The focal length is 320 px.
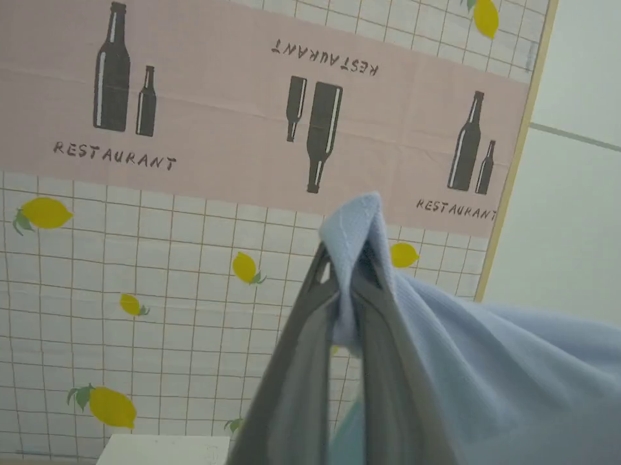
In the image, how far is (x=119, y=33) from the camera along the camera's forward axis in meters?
0.445

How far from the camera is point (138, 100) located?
1.548 ft

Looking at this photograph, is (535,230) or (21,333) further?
(535,230)

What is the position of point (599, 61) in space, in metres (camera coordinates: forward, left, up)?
(0.636, -0.664, 0.394)

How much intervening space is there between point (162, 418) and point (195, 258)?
13.04 inches

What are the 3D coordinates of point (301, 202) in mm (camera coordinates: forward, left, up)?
(544, 16, 53)

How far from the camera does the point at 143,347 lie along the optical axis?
1.883 ft

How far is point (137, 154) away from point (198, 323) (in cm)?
30.1

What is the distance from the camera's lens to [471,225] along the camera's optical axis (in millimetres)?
597

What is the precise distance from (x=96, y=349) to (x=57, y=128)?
0.369 metres

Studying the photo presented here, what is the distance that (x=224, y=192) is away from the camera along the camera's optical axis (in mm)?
523

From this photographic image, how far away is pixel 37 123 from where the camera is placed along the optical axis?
461 millimetres

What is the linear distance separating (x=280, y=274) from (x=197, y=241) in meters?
0.151

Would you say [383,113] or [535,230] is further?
[535,230]

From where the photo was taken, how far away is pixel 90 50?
0.445m

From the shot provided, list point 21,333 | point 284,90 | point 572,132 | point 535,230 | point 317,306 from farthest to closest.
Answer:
point 535,230 > point 572,132 > point 21,333 > point 284,90 > point 317,306

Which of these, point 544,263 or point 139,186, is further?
point 544,263

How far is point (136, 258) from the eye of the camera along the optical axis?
0.532 m

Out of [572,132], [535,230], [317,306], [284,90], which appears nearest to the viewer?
[317,306]

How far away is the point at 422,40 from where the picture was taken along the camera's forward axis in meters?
0.504

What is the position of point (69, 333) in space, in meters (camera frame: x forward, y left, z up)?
(0.551, 0.408, -0.171)

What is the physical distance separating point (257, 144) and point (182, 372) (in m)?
0.434
